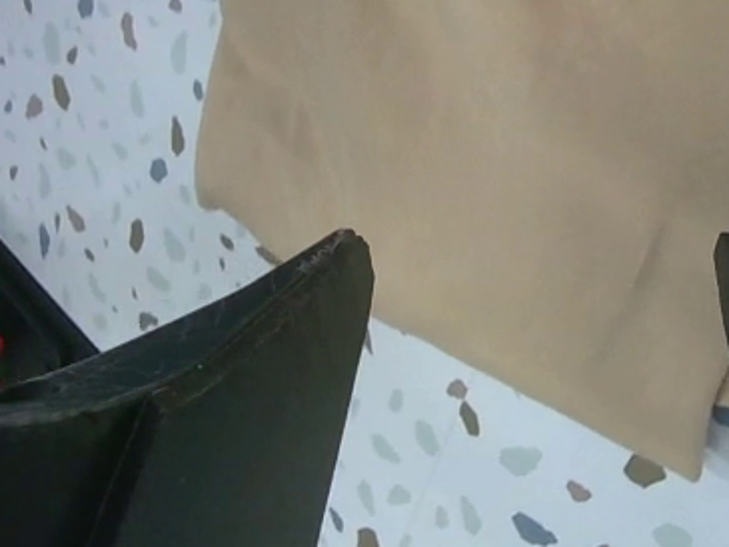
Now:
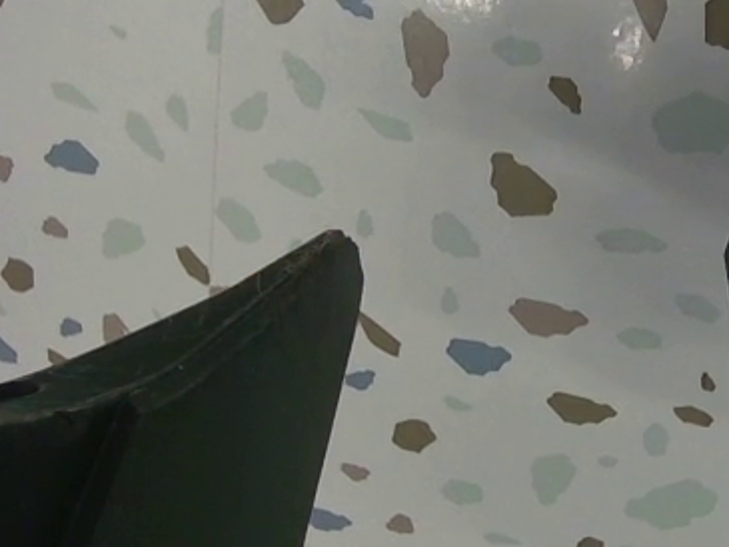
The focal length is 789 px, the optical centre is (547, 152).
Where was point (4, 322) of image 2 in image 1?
hidden
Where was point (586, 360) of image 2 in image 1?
out of view
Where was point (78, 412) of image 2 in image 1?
on the gripper
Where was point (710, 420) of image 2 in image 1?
out of view
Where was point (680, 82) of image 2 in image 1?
out of view
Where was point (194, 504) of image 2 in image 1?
on the gripper
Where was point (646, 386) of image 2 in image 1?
out of view
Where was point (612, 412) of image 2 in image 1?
out of view
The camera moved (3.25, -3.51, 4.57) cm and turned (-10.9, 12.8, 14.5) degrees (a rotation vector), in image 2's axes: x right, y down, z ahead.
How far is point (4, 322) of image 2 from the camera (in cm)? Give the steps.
Match in image 1: hidden, so can't triangulate
Depth by eye ≈ 27.4 cm
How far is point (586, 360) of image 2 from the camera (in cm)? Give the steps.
Match in image 1: out of view, so can't triangulate
Depth by eye ≈ 21.2 cm
